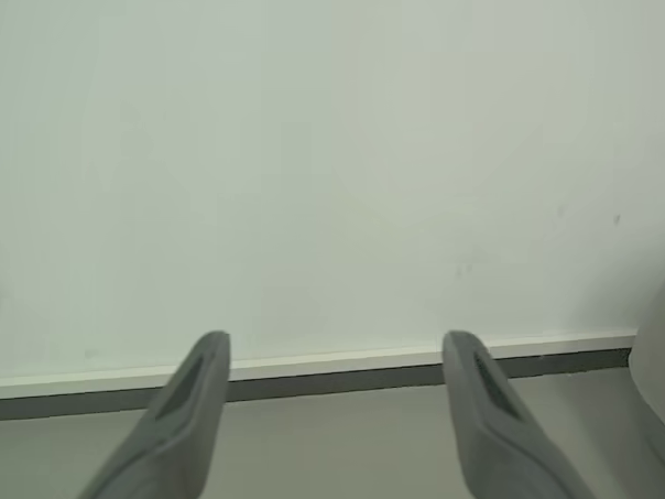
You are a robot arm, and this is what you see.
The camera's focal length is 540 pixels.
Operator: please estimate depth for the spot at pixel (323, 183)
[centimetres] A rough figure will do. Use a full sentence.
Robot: The spot at pixel (323, 183) lies at roughly 61 centimeters from the camera.
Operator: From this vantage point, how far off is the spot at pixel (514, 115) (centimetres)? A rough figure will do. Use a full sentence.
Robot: Along the camera's viewing axis, the spot at pixel (514, 115) is 61 centimeters out.
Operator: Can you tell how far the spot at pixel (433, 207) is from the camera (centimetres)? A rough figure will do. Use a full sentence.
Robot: Looking through the camera, the spot at pixel (433, 207) is about 64 centimeters away.
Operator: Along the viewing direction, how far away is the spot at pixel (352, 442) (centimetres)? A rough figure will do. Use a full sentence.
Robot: Relative to the camera, the spot at pixel (352, 442) sits at a depth of 67 centimeters.
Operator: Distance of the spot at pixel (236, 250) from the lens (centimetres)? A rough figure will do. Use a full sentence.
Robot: The camera is separated from the spot at pixel (236, 250) by 63 centimeters.
